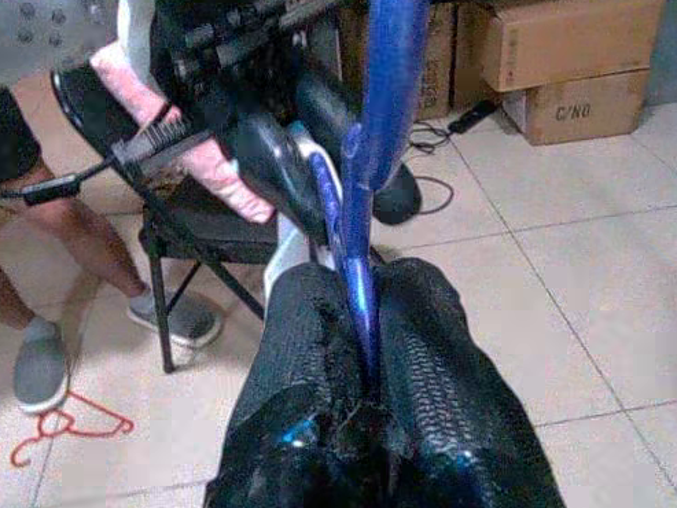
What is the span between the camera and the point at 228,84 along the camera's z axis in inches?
7.20

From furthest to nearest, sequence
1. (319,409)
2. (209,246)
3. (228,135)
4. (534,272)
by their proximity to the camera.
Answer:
(534,272)
(209,246)
(228,135)
(319,409)

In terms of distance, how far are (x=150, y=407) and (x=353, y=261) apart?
1.146 m

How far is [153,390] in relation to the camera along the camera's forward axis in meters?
1.147

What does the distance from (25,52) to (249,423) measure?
25.1cm

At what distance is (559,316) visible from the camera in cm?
114.7

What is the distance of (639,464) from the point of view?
3.065 feet

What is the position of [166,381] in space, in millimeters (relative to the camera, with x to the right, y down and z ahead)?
(-360, 267, 1161)

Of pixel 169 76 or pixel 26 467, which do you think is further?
pixel 26 467

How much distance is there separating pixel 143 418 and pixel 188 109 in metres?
1.023

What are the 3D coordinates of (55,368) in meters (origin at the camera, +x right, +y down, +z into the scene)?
(-0.602, 0.244, 1.169)

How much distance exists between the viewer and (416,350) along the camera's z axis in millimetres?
70

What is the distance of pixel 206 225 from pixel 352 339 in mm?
895

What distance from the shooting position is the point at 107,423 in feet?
3.616

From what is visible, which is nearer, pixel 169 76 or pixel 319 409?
pixel 319 409

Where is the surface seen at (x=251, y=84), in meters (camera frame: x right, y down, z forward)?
(-0.030, -0.059, 0.190)

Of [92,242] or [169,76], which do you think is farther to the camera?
[92,242]

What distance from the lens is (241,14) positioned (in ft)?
0.596

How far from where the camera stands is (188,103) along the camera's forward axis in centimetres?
20.6

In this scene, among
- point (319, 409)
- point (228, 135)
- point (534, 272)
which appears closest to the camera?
point (319, 409)

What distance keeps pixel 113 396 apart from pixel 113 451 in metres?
0.127

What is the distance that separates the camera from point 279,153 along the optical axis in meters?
0.172

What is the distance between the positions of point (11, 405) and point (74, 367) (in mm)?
140
